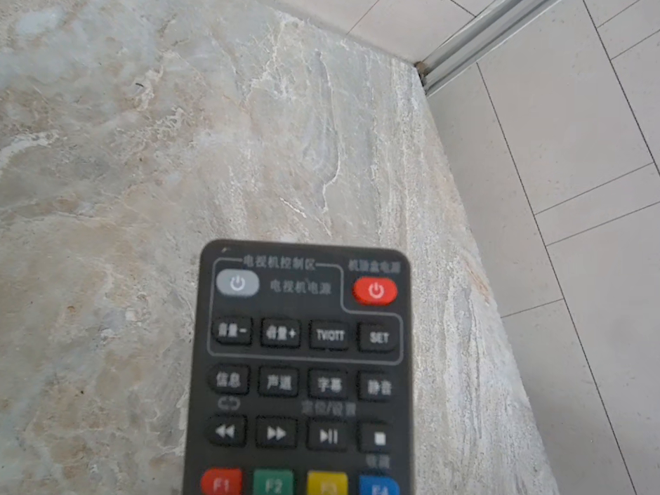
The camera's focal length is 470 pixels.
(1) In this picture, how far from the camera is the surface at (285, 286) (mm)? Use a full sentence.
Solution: The distance between the lens and the surface at (285, 286) is 92 mm.
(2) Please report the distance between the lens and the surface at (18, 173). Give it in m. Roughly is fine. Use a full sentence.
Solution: Looking through the camera, the surface at (18, 173) is about 0.23 m away.
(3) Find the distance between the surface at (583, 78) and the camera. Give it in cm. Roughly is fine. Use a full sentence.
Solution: From the viewpoint of this photo, the surface at (583, 78) is 57 cm away.
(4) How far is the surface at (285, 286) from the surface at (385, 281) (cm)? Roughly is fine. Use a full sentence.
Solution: Taking depth into account, the surface at (285, 286) and the surface at (385, 281) are 2 cm apart.
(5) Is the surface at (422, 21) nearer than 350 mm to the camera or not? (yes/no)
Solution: No
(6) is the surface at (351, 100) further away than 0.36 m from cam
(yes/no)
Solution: Yes
